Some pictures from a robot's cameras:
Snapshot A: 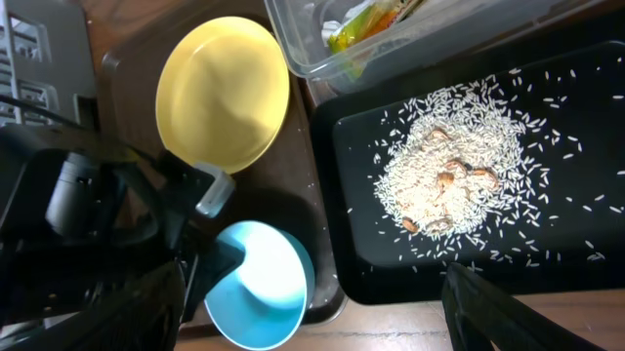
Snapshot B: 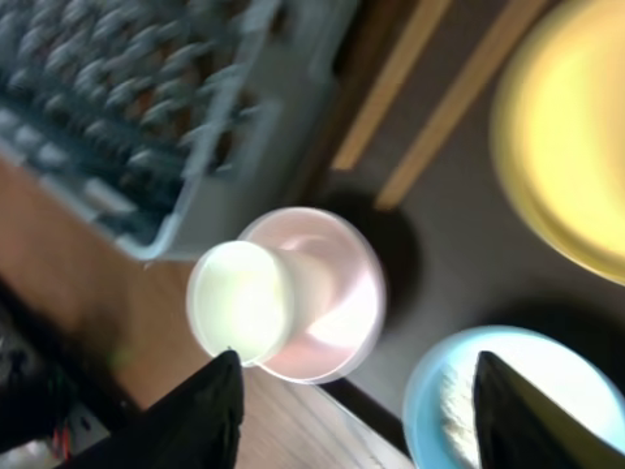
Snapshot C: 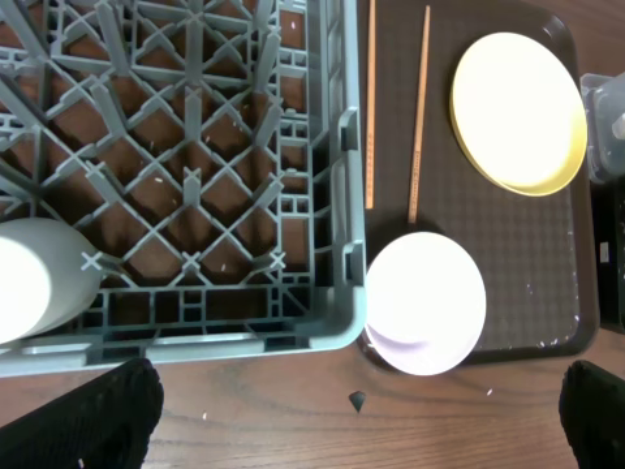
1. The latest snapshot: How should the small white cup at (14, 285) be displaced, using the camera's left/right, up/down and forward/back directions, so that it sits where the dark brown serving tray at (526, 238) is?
363 mm right, 22 mm up, 251 mm forward
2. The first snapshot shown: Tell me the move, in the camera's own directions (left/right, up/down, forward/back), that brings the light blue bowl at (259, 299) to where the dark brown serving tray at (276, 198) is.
18 mm right, 108 mm up, 9 mm forward
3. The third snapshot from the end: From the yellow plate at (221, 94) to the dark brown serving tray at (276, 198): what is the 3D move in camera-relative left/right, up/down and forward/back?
69 mm right, 123 mm down, 30 mm back
